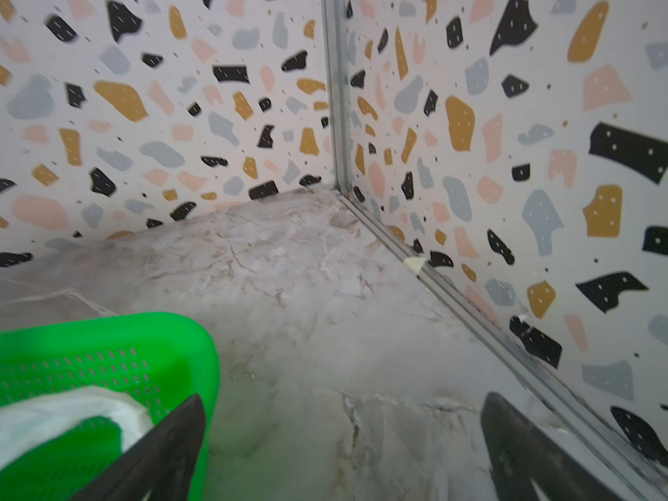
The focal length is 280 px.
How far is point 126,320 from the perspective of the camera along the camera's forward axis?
20.6 centimetres

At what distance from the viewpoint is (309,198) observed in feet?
1.737

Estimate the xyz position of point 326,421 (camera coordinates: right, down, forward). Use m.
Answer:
(-0.006, 0.131, 0.231)

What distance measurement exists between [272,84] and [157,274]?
13.20 inches

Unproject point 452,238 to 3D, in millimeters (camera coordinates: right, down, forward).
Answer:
(160, -15, 373)

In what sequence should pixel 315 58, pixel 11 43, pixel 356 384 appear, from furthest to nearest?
pixel 315 58 > pixel 11 43 > pixel 356 384

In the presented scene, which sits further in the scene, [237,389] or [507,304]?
[507,304]

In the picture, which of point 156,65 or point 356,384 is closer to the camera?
point 356,384

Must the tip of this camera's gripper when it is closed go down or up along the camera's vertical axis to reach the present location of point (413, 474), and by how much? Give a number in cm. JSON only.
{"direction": "down", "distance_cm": 10.0}

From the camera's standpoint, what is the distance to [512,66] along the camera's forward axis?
0.250 meters

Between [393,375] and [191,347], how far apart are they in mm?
170

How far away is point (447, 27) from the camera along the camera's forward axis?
29.7 cm

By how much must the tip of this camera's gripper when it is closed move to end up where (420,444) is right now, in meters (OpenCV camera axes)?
(0.062, 0.089, 0.118)

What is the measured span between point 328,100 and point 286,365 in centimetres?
44.7

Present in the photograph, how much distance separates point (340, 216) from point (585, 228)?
0.318 meters

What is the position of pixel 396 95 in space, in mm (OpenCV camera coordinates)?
(91, -207, 399)

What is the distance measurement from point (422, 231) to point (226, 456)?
348mm

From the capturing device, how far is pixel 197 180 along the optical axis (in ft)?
1.663

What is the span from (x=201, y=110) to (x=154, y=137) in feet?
0.269

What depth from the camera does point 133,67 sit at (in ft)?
1.330

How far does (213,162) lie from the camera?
503 mm

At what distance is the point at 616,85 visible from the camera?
0.192 meters

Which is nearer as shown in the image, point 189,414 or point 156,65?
point 189,414

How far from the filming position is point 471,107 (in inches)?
11.75

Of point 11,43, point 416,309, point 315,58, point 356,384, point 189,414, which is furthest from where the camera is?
point 315,58

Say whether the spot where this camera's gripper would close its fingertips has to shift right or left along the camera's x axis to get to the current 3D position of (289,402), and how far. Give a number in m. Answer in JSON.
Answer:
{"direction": "left", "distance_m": 0.042}

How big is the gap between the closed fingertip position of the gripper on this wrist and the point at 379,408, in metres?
0.162
